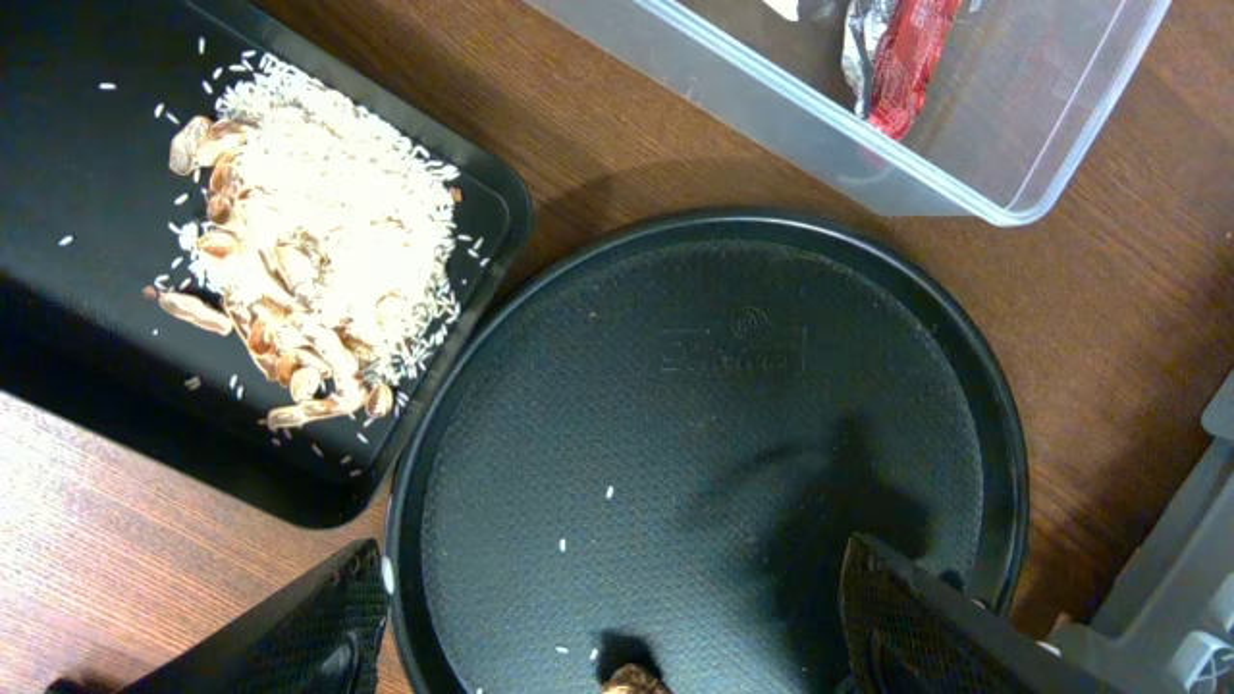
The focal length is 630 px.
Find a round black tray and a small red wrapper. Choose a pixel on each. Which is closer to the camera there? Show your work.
Round black tray: at (725, 401), depth ≈ 34.5 cm
Small red wrapper: at (914, 41), depth ≈ 31.2 cm
Compare the depths: 31.2 < 34.5
Closer to the camera: small red wrapper
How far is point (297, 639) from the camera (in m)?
0.071
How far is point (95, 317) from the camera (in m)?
0.288
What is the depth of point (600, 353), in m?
0.330
